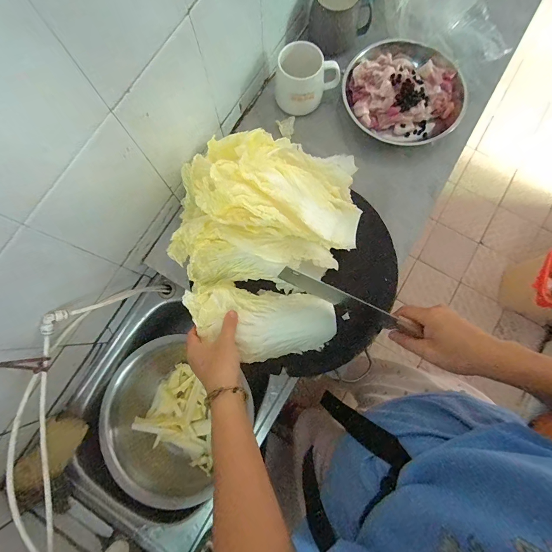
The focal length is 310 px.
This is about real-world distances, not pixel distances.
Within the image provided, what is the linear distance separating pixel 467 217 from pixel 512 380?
1.212 meters

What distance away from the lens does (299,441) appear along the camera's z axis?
73.9cm

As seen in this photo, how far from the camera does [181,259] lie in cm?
46.6

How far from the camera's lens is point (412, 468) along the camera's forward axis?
1.048 ft

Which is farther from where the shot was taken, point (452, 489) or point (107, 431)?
point (107, 431)

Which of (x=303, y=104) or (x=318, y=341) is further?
(x=303, y=104)

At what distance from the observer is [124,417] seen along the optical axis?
2.048 ft

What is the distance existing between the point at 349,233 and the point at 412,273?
0.998 meters

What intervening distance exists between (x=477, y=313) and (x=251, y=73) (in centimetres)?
127.4

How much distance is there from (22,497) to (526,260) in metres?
1.716

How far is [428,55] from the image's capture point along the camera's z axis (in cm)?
59.6

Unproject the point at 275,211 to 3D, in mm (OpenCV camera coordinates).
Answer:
(-1, -80, 381)

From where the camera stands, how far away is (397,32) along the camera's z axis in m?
0.621

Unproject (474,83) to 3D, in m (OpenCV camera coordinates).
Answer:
(0.378, -0.367, 0.585)

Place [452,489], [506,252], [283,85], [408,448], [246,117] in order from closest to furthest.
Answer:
[452,489] → [408,448] → [283,85] → [246,117] → [506,252]

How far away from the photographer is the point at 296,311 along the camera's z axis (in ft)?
1.519

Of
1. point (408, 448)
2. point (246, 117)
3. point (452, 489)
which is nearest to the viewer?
point (452, 489)

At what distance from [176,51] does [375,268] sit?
400 millimetres

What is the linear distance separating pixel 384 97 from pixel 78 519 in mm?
928

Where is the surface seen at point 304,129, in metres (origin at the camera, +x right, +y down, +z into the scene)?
(0.056, -0.283, 0.590)

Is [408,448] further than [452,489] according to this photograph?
Yes

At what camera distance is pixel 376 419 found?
1.320 ft

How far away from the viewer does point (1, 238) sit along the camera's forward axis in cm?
29.7
